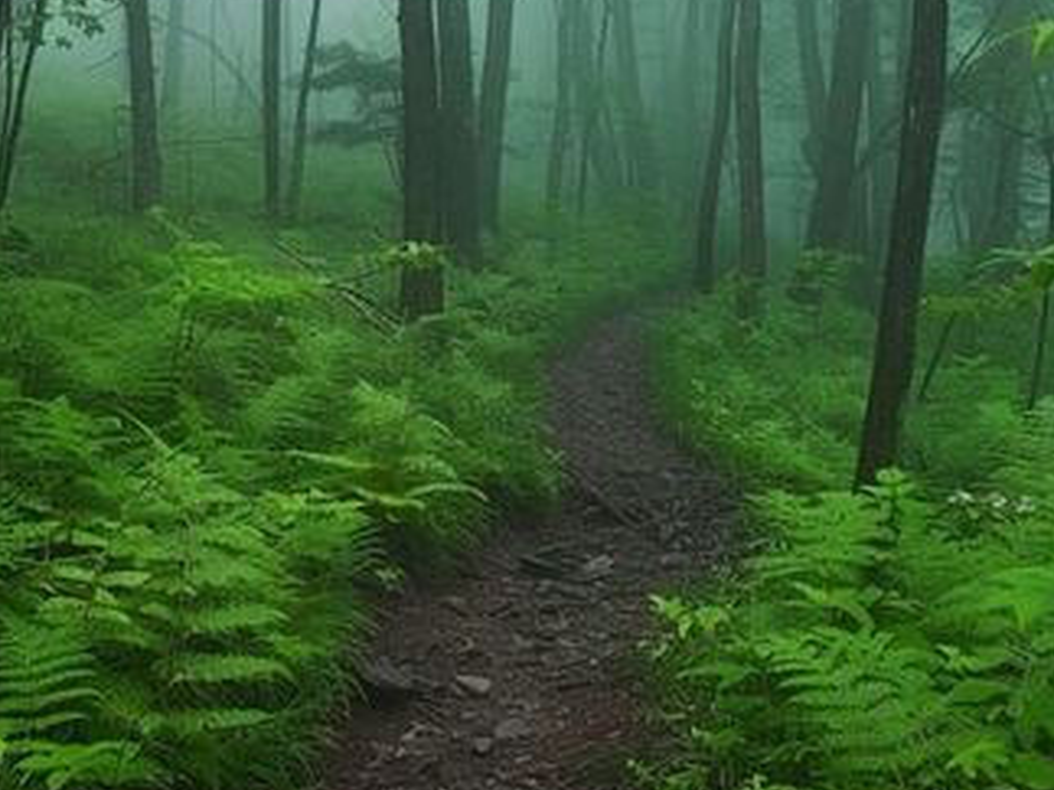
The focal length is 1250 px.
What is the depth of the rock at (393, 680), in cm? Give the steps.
Endpoints: (356, 682), (424, 682)
Physical size ≈ 32.5 cm
Size in pixels = 424 - 356 = 68 px
Depth = focal length × physical size / size in pixels = 1250 × 32.5 / 68 = 597.4 cm
